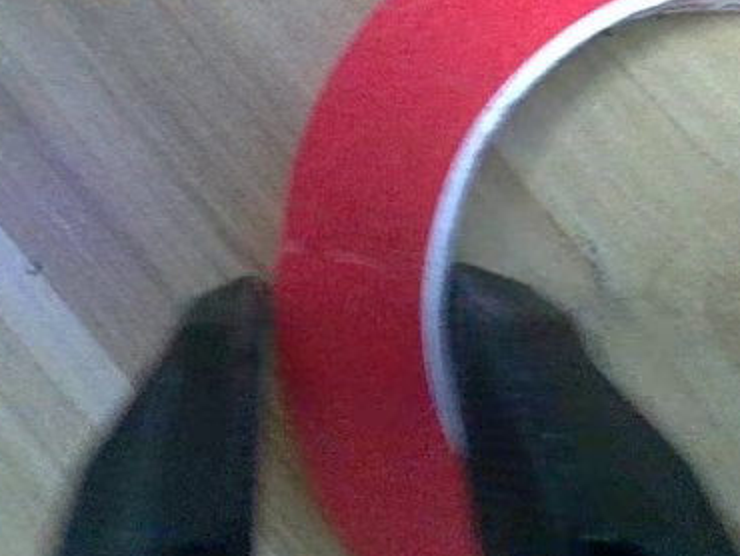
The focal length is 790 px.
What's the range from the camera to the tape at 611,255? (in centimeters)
11.2 centimeters
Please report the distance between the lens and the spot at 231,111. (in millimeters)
104 millimeters
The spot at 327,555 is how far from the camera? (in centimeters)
10.6 centimeters
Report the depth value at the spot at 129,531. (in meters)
0.062 meters
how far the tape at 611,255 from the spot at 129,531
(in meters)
0.076 meters
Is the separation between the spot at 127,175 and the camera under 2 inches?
No
